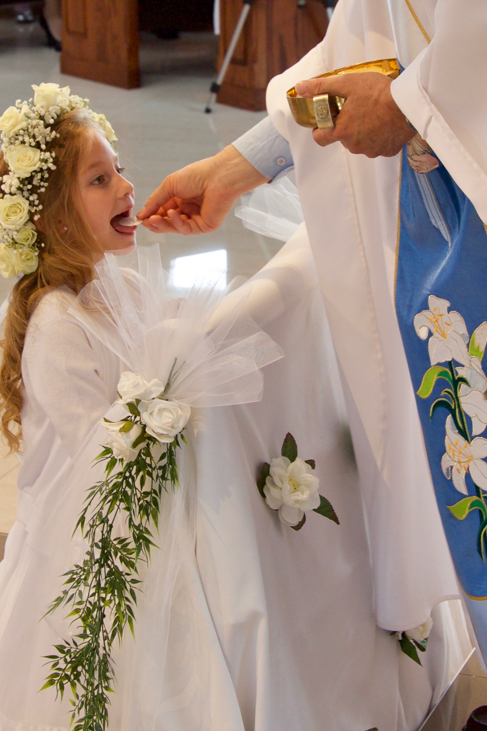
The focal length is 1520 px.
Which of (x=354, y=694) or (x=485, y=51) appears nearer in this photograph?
(x=485, y=51)

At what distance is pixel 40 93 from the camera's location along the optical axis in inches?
87.2

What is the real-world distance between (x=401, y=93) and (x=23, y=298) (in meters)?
0.68

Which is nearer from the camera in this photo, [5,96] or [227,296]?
[227,296]

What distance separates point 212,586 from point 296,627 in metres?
0.17

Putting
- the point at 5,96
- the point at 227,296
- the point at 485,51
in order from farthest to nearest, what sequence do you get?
1. the point at 5,96
2. the point at 227,296
3. the point at 485,51

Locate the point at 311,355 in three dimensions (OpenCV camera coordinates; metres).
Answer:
(0.10, -0.01, 2.13)

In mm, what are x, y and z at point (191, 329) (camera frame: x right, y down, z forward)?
(-65, -45, 1886)

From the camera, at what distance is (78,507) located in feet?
6.52

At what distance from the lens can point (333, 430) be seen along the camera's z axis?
2.16 meters

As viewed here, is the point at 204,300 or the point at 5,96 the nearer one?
the point at 204,300

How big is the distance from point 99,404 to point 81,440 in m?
0.05

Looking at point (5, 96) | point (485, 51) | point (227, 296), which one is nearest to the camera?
point (485, 51)

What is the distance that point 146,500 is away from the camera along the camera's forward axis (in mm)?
1860

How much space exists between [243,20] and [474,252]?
479 centimetres

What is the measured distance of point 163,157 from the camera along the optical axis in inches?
226

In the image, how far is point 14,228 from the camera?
215 centimetres

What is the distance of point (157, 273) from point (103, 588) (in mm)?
435

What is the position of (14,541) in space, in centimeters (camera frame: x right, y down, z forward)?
(-32, 25, 215)

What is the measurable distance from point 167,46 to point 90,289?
6.13m

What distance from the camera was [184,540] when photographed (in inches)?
74.0

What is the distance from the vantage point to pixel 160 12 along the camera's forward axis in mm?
8172

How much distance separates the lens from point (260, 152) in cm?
217
